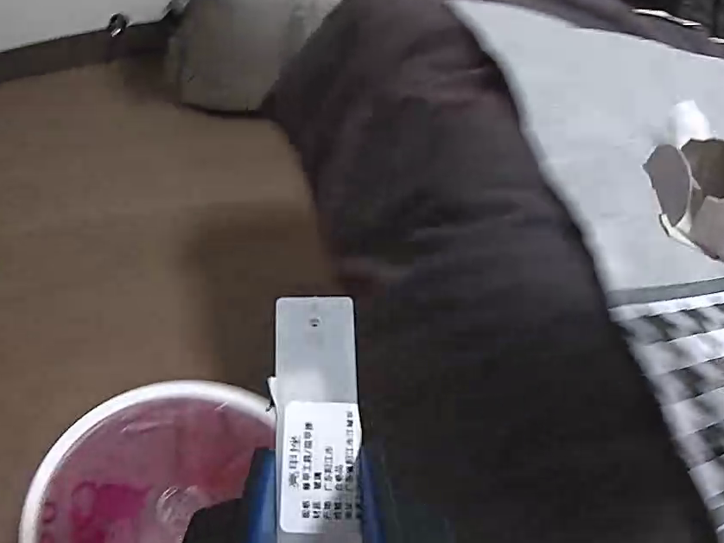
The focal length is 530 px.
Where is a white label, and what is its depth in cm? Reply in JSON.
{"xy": [317, 450], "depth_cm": 11.7}
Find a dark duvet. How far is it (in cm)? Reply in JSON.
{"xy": [442, 171], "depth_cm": 31.0}
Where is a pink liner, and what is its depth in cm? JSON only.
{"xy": [124, 492], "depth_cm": 49.5}
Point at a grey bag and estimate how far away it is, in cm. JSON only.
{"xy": [261, 8], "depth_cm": 72.4}
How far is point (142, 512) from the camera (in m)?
0.53
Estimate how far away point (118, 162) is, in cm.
92.0
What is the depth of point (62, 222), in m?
0.84
